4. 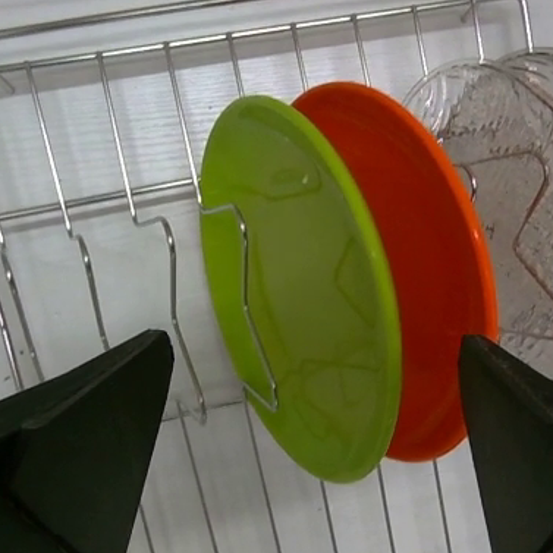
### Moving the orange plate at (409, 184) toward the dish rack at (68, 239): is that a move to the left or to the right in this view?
left

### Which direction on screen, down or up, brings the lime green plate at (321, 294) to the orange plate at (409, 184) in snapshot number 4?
up

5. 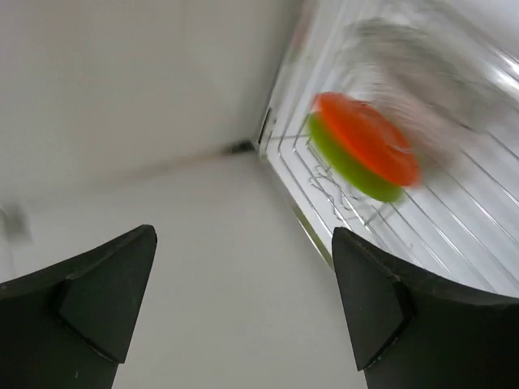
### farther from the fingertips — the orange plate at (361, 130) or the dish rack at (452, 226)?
dish rack

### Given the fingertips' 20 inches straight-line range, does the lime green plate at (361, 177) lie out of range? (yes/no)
No.

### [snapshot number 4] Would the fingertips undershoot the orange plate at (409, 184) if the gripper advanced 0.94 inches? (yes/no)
Yes.

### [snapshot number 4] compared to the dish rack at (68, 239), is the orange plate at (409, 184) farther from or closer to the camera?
closer

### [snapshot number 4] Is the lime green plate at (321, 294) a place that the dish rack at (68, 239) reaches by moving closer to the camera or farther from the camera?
closer

